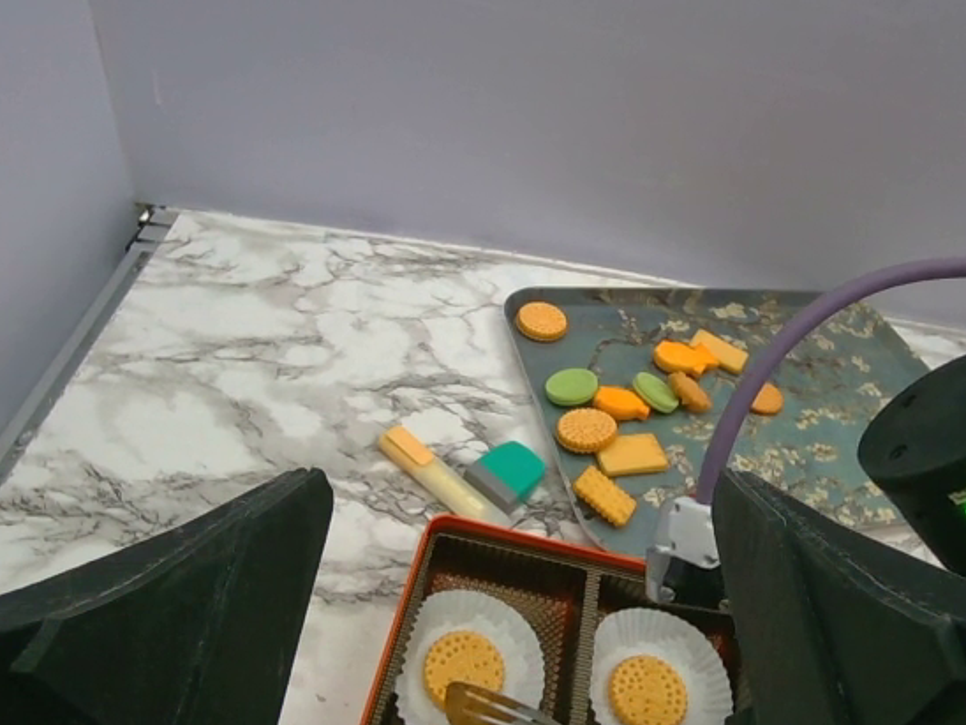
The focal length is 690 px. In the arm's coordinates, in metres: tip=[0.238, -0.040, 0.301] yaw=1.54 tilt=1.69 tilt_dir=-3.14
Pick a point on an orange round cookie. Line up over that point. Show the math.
Orange round cookie: pixel (460, 657)
Going straight down, the gripper lands: below the picture
Error right in the picture ≈ 0.014 m
Error up in the picture ≈ 0.097 m
Picture right, in the arm's axes = (cos(yaw), sin(yaw)) = (cos(1.54), sin(1.54)) = (0.031, 1.000)
Picture up, in the arm's axes = (-sin(yaw), cos(yaw)) = (-1.000, 0.031)
Move = error right · picture right + error up · picture up = 0.014 · (0.031, 1.000) + 0.097 · (-1.000, 0.031) = (-0.097, 0.017) m
New position = tip + move = (0.238, -0.040) + (-0.097, 0.017) = (0.141, -0.023) m
Distance to move = √((-0.097)² + 0.017²) = 0.098 m
Already lined up (within 0.02 m)? 0.098 ≥ 0.02, so no
